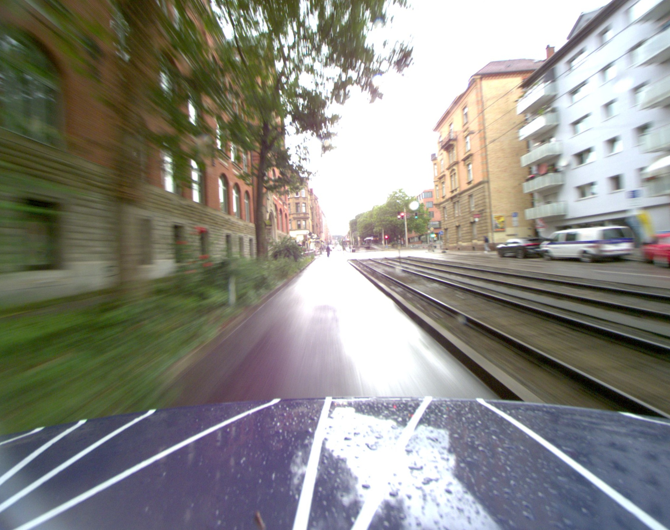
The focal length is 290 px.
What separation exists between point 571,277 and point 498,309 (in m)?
11.8

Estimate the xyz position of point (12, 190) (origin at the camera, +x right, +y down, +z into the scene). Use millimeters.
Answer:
(-7682, -1773, 6757)

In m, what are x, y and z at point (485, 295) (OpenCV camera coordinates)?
(6.45, 1.28, 12.96)

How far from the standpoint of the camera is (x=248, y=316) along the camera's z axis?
22.4 feet

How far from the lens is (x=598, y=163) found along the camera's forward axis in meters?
22.6

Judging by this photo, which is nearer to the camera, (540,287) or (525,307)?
(525,307)

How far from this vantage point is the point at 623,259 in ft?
52.3

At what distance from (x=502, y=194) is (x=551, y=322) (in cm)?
2935

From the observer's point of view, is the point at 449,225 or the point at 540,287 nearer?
the point at 540,287

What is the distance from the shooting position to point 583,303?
31.9ft

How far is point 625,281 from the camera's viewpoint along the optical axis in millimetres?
14398

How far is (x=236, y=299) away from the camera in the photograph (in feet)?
23.3

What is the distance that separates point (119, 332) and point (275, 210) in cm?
2812

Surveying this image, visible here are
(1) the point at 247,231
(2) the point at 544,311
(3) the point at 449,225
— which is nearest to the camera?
(2) the point at 544,311

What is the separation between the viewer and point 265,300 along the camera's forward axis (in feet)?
28.3

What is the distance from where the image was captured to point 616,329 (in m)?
7.37

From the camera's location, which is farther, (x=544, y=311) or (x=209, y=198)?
(x=209, y=198)

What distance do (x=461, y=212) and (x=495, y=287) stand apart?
27.9 meters

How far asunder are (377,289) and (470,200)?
26.3 m

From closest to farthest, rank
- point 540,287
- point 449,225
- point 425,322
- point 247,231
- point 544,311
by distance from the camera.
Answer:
point 425,322 < point 544,311 < point 540,287 < point 247,231 < point 449,225

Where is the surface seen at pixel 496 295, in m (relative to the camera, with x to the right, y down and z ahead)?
(6.83, 1.28, 12.75)

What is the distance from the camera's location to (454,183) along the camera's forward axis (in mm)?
40496

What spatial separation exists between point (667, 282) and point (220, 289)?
1780 cm
